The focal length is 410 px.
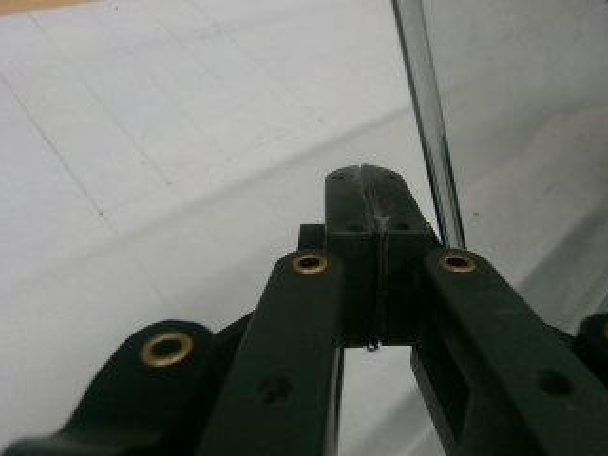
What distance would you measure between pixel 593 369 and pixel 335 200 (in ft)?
0.196

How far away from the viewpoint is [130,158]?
0.196 metres

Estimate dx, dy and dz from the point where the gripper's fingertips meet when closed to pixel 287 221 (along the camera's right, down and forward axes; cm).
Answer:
(-2.1, 0.2, 8.0)

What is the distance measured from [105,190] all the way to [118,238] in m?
0.026

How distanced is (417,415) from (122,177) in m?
0.157

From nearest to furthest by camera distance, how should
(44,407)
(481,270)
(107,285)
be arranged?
(481,270)
(44,407)
(107,285)

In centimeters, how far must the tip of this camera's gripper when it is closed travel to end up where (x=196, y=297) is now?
8.2

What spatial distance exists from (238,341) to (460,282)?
0.040 m

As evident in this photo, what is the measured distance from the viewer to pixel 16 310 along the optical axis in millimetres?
149

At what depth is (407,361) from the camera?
0.511ft

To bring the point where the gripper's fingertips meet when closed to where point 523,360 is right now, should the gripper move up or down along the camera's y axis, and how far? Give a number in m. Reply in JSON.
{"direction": "down", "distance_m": 0.022}

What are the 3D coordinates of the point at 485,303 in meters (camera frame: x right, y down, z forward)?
(0.030, 0.012, 0.065)

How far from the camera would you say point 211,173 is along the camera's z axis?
0.198 meters

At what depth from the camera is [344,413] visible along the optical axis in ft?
0.465

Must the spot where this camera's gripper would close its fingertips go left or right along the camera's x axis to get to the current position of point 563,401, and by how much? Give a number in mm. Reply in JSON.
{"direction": "right", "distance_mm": 17}

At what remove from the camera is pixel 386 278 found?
3.35 inches

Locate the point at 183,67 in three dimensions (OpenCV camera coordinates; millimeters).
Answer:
(-68, -92, 241)

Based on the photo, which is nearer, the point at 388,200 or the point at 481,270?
the point at 481,270

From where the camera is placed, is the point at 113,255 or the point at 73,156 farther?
the point at 73,156

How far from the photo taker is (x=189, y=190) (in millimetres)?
190

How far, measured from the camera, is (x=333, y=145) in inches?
8.70

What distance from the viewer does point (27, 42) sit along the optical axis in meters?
0.233

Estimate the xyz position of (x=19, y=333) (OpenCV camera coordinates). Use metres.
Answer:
(-0.094, 0.035, 0.145)

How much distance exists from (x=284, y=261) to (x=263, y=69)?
7.88 inches

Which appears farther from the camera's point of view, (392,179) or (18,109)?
(18,109)

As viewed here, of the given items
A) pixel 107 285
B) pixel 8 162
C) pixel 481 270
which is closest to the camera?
pixel 481 270

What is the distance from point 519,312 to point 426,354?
0.024m
